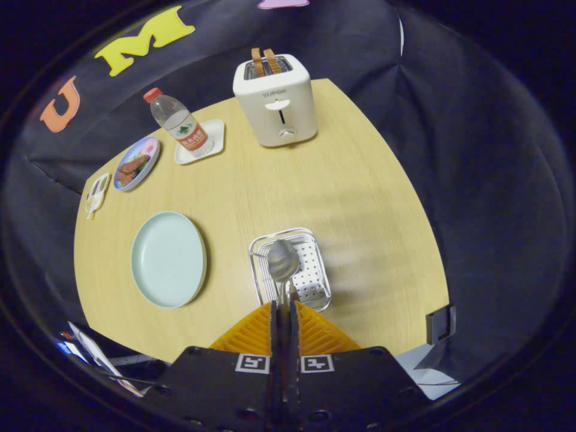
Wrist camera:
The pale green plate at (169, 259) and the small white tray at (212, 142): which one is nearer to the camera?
the pale green plate
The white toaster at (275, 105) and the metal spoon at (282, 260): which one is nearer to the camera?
the metal spoon
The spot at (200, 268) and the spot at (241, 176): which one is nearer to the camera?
the spot at (200, 268)
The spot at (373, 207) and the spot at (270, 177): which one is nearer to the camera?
the spot at (373, 207)
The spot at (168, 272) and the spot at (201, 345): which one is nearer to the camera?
the spot at (201, 345)
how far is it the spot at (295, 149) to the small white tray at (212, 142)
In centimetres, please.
20.0 cm
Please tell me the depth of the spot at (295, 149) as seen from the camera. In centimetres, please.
37.0 cm
